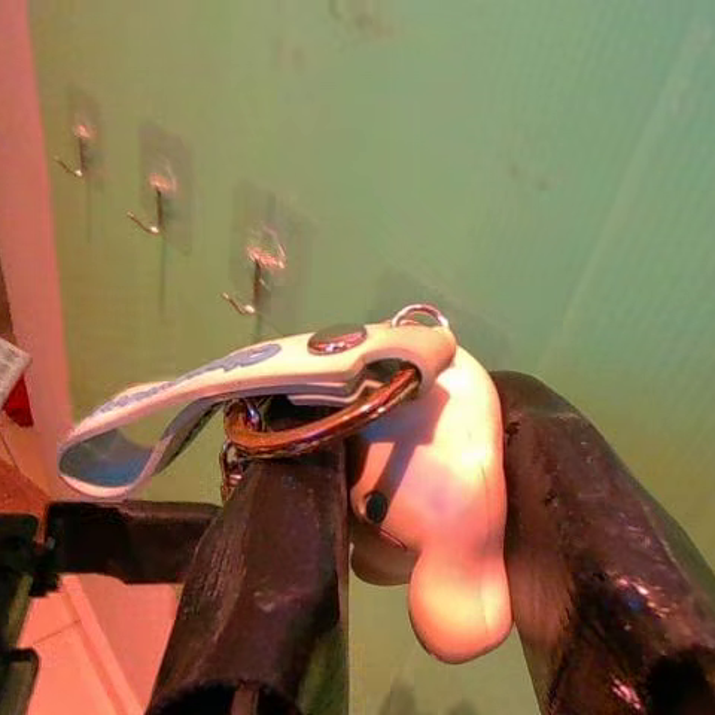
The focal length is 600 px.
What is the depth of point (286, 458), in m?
0.07
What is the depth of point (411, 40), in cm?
18.2
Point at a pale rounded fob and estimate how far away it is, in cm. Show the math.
Pixel: (428, 495)
Edge pixels: (423, 395), (434, 654)
Size in the image = √((434 − 423)² + (654 − 395)²) = 259 px
Actual size ≈ 3.3 cm
Depth = focal length × actual size / size in the image = 600 × 3.3 / 259 = 7.6 cm
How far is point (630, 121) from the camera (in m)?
0.14
